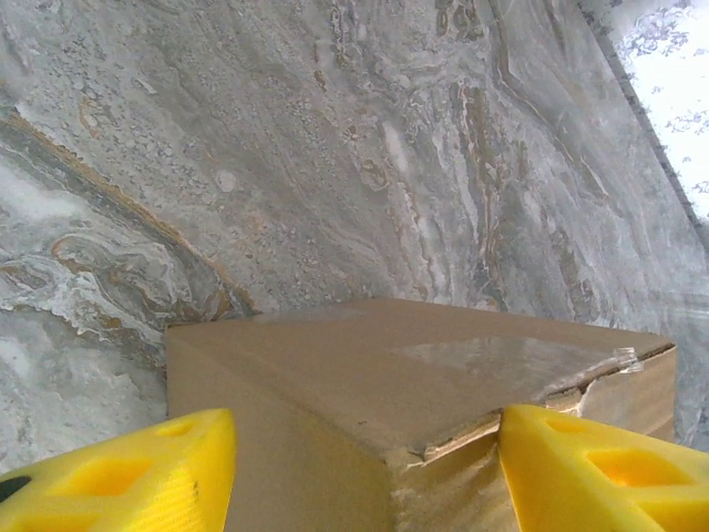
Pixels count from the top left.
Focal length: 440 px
### I need to know which is nearer the camera, pixel column 196, row 499 or pixel column 302, row 353. Use a full sentence.
Weighing pixel column 196, row 499 against pixel column 302, row 353 for camera distance, the nearer is pixel column 196, row 499.

### From where this photo was taken, how far away is pixel column 221, row 429? Use a full sentence.
The image puts pixel column 221, row 429 at a depth of 8.5cm.

### What's the depth of pixel column 542, row 469 in this frame? Use a full sentence.
Looking through the camera, pixel column 542, row 469 is about 7.3cm away.

